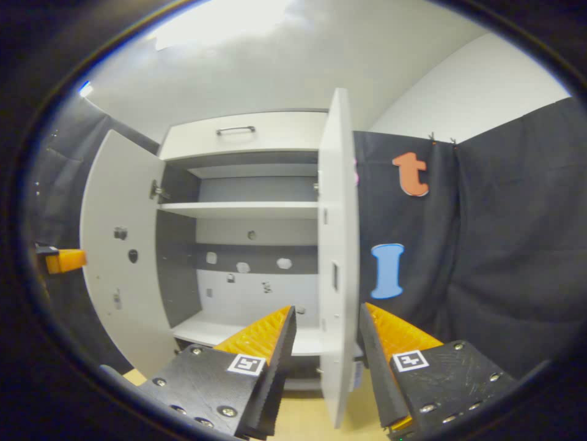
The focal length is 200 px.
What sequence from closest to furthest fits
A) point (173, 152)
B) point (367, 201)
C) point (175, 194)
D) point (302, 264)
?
point (173, 152)
point (175, 194)
point (302, 264)
point (367, 201)

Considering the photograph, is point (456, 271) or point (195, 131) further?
point (456, 271)

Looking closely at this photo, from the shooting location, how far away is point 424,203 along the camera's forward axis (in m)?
0.875

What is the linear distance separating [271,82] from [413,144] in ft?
4.827

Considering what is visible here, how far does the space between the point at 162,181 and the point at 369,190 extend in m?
0.879

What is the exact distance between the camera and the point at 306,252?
2.397 feet

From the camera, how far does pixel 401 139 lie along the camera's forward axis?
0.923 metres

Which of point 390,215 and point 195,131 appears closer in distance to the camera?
point 195,131

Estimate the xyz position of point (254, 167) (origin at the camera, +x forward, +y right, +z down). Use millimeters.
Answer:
(633, -135, -201)

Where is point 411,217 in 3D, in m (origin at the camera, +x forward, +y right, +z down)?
(0.864, 0.597, -0.023)

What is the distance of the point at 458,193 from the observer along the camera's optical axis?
2.662ft

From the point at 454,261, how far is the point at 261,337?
1119 mm

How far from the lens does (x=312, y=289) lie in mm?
708

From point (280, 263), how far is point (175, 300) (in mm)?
438

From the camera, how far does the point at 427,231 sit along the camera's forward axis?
838 mm

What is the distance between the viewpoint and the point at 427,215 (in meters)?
0.851

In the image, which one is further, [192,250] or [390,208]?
[390,208]

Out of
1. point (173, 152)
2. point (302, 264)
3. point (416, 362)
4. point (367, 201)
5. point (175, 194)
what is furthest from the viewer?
point (367, 201)

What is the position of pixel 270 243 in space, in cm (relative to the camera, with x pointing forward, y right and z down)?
(72.3, -8.7, 9.6)

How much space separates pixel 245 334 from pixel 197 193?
73.8 cm

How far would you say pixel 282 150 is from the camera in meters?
0.505

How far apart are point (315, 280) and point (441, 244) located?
2.272ft

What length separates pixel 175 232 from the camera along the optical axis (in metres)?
0.600
